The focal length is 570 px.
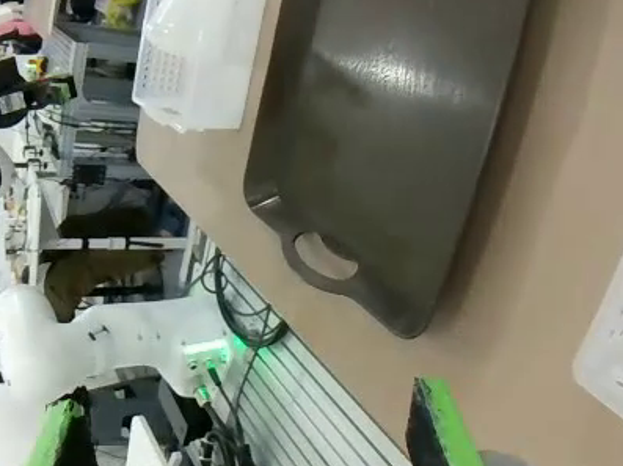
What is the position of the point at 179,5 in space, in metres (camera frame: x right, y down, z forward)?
(-0.150, -0.274, 0.631)

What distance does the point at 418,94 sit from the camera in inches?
16.51

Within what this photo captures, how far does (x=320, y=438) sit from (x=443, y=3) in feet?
1.92

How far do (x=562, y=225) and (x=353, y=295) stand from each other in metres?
0.18

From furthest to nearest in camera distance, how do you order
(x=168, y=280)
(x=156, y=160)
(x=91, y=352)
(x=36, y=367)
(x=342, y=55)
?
(x=168, y=280) > (x=156, y=160) > (x=91, y=352) > (x=36, y=367) > (x=342, y=55)

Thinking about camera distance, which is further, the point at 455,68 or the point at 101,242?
the point at 101,242

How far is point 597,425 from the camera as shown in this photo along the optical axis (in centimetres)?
29.5

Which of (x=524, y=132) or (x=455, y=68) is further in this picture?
(x=455, y=68)

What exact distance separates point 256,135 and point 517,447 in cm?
38.1

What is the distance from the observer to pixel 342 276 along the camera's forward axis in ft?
1.59

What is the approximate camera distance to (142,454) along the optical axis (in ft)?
3.80

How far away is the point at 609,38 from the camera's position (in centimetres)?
29.4

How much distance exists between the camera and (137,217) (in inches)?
111.17

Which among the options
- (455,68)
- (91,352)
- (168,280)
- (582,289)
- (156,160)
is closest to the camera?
(582,289)

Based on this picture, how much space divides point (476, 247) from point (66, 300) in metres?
2.61

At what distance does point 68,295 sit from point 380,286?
2.51 meters

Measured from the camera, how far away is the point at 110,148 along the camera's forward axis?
2565 millimetres

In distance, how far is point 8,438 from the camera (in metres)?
2.96

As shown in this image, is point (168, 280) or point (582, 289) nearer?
point (582, 289)

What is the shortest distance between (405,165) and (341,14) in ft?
0.54

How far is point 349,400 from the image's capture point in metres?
0.71

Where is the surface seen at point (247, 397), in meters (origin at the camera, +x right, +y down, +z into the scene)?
(-0.105, 0.276, 0.922)

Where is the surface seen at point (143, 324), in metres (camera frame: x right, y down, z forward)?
(-0.270, 0.146, 0.883)
